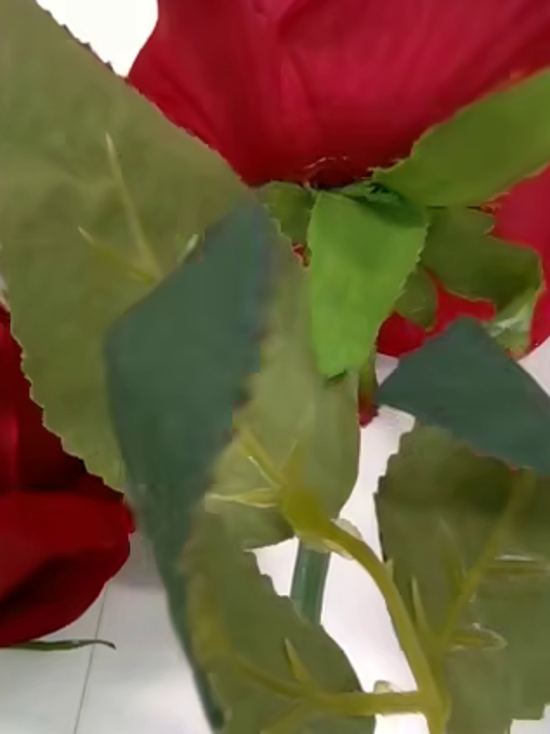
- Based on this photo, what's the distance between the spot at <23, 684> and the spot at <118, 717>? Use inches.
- 1.0 inches
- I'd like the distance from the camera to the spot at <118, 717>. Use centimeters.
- 14.6 centimeters
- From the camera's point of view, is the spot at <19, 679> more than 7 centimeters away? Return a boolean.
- true
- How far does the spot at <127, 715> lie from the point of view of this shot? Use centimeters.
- 14.5 centimeters
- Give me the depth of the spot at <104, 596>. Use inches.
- 6.0 inches
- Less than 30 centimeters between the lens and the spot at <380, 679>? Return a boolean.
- true
